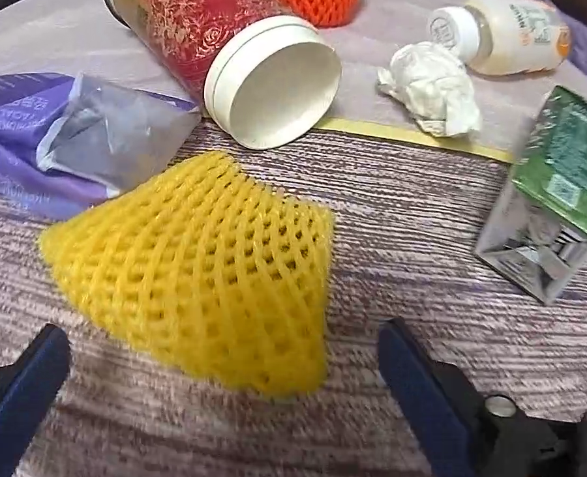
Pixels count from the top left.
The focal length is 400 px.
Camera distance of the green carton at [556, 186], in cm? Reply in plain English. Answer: It's 12.7 cm away.
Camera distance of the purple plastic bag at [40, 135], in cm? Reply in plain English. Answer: Its depth is about 13.3 cm.
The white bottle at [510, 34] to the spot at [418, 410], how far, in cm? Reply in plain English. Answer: Around 25.1 cm.
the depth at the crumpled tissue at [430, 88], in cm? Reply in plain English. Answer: Approximately 19.1 cm.
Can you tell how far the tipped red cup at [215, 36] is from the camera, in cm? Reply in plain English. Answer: About 15.3 cm from the camera.
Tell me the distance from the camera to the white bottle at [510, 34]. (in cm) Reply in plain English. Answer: Looks like 22.0 cm.
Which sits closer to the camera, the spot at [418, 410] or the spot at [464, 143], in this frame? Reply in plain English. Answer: It's the spot at [418, 410].
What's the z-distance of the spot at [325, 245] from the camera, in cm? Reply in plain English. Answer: 14.6 cm.
